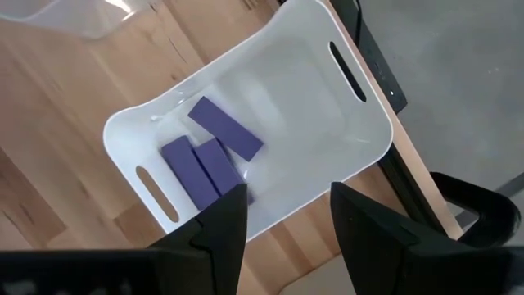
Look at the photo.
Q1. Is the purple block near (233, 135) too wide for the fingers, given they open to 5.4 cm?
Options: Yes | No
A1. No

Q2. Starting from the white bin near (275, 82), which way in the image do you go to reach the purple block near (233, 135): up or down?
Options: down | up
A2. down

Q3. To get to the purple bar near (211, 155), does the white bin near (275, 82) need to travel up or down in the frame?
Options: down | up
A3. down

